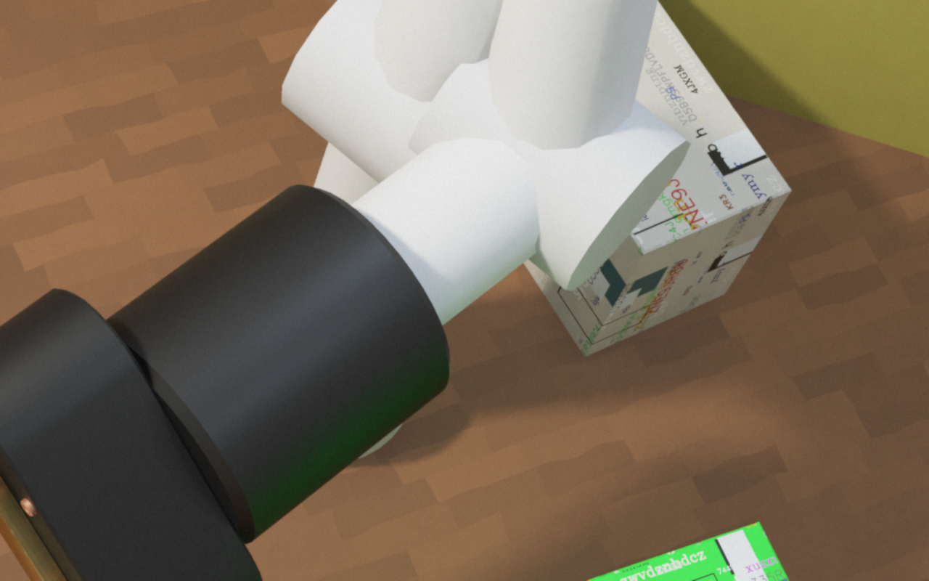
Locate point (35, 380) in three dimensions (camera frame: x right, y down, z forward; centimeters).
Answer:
(-11.0, 2.3, 62.8)

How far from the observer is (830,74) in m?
0.99

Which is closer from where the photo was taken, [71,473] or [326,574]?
[71,473]

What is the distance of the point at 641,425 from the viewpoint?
3.035 feet

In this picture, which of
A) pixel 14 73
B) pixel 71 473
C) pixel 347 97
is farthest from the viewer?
pixel 14 73

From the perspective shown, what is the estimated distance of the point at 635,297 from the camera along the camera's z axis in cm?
90.5

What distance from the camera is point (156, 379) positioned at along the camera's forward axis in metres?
0.64

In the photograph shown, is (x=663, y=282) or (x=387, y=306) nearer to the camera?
(x=387, y=306)

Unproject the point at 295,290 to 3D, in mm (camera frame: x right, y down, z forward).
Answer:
(-46, 0, 656)

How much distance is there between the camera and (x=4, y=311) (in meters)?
0.89

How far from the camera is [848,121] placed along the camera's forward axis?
1013 millimetres

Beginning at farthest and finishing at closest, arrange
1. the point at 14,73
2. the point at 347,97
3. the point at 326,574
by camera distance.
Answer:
the point at 14,73, the point at 326,574, the point at 347,97

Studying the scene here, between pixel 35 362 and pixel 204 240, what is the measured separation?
11.54 inches

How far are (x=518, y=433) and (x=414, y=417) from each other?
0.04m

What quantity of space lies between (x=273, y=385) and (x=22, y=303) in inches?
10.52

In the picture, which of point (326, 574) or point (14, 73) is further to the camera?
point (14, 73)

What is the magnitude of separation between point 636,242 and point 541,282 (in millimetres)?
79

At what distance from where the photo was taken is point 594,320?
917 millimetres

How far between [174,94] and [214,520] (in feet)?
1.07

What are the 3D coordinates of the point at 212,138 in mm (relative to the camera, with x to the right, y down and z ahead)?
(-98, -59, 945)

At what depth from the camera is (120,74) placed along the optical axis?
3.116 feet

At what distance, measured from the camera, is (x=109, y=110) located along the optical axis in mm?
940

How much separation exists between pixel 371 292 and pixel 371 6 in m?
0.10
